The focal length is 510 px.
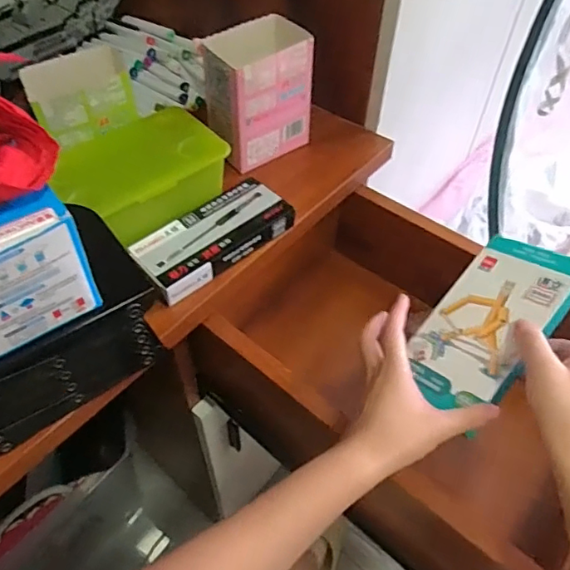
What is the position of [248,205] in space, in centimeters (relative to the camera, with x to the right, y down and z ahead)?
(-3.8, -7.9, 50.5)

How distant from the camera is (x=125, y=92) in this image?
475 millimetres

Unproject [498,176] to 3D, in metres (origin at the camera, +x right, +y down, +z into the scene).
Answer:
(0.238, -0.124, 0.604)

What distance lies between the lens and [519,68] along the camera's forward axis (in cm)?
54.3

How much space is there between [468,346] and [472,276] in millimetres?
69

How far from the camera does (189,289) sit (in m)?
0.46

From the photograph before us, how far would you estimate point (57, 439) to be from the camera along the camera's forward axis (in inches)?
15.50

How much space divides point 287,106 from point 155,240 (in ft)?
0.67

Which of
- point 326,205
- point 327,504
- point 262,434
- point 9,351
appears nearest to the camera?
point 9,351

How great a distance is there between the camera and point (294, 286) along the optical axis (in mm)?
680

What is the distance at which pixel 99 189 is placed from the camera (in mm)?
438

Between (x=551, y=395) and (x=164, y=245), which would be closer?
(x=551, y=395)

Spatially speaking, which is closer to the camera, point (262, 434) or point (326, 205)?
point (326, 205)

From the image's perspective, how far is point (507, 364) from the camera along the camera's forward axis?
0.42 metres

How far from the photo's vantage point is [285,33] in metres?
0.56

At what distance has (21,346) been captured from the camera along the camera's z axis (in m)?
0.32

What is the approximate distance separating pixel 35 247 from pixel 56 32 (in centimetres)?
55.4

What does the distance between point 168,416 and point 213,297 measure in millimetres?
568

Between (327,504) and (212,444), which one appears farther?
(212,444)

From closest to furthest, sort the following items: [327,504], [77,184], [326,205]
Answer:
[327,504]
[77,184]
[326,205]

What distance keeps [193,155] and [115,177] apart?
7.5 cm

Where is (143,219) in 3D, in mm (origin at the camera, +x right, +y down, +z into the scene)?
(-132, -61, 463)

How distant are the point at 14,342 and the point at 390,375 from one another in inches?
10.63
